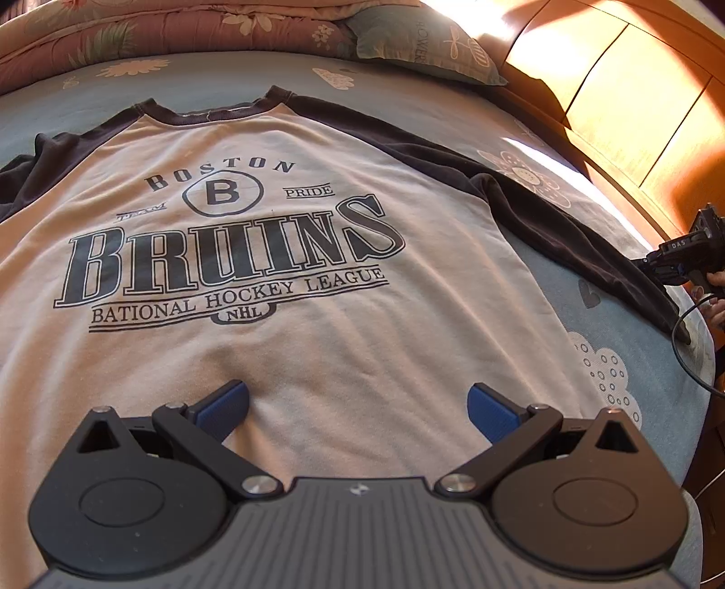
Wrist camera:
For my depth test, please say which of pixel (559,485) and the sweatshirt @ (280,254) is the farther object.

The sweatshirt @ (280,254)

For my depth test, please say which of the bed sheet @ (589,363) and pixel (211,78) is the farther object.

Pixel (211,78)

For my depth test, please say which of pixel (267,434) and pixel (399,139) is the farther object.

Pixel (399,139)

For my depth test, please say which of pixel (322,472) and pixel (460,285) is the farther object.

Pixel (460,285)

